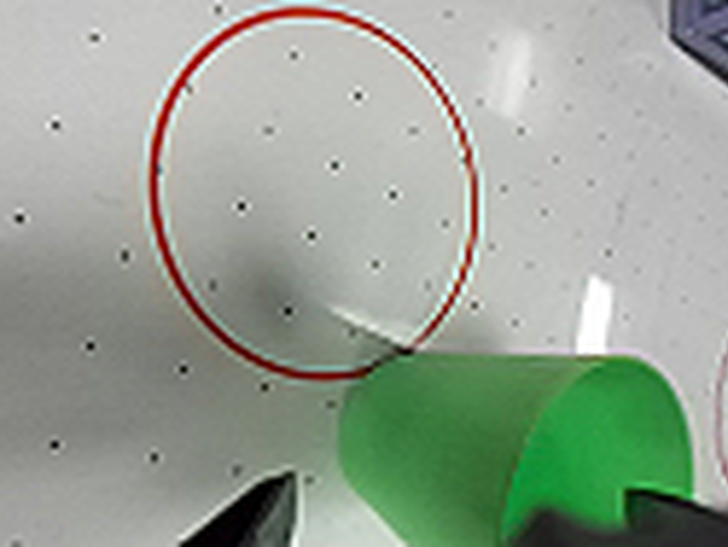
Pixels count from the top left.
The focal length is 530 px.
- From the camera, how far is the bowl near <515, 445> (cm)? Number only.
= 11.0
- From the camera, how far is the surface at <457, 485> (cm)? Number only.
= 11.8
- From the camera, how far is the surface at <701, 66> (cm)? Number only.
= 30.0
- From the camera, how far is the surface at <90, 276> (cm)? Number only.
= 14.1
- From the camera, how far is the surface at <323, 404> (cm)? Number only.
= 17.8
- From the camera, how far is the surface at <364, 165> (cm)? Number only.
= 18.5
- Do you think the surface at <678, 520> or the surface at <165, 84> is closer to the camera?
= surface at <678, 520>
